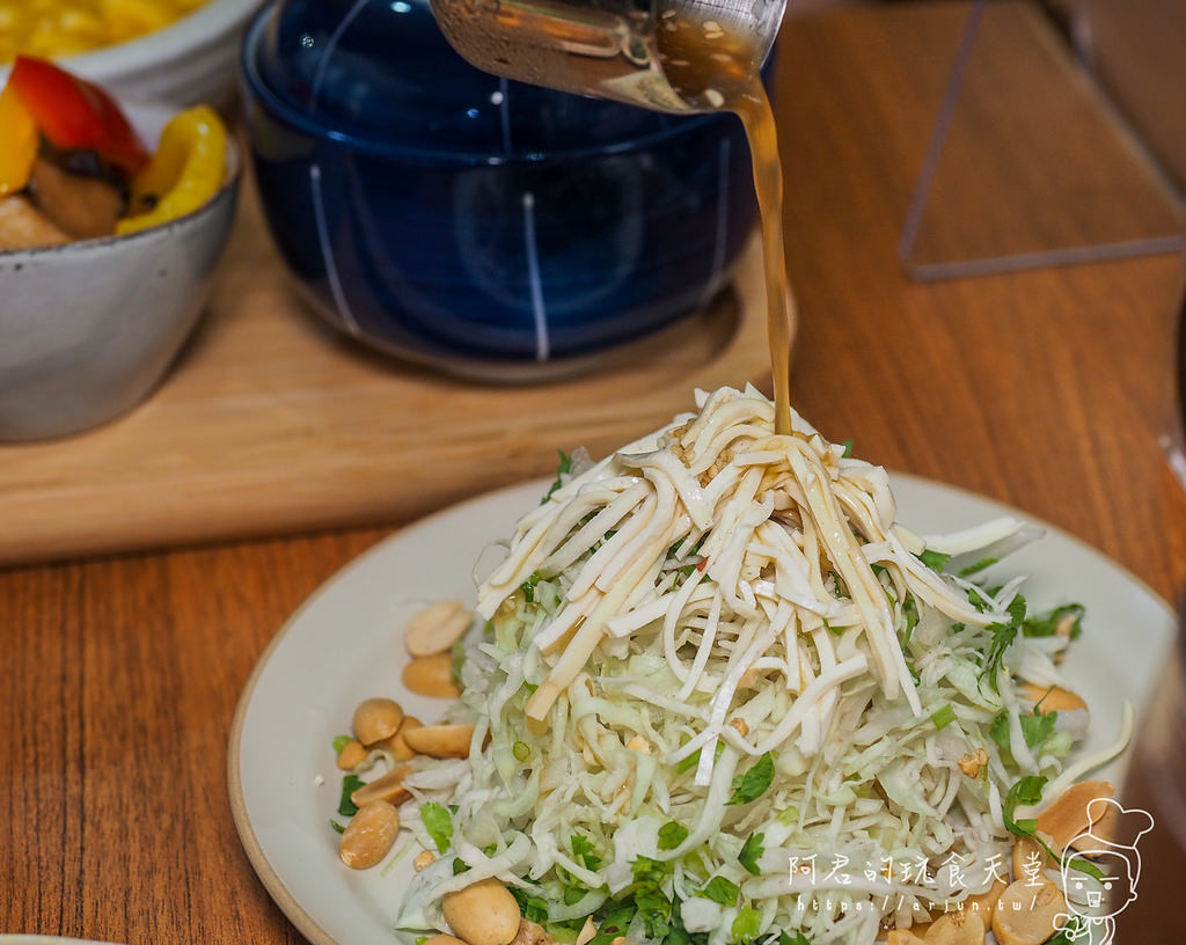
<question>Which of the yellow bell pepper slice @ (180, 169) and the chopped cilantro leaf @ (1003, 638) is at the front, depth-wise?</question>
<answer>chopped cilantro leaf</answer>
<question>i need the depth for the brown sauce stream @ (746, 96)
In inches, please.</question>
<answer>16.7</answer>
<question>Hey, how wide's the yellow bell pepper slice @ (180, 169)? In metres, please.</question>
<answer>0.020</answer>
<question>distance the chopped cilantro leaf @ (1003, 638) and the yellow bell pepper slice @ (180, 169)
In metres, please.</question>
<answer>0.267</answer>
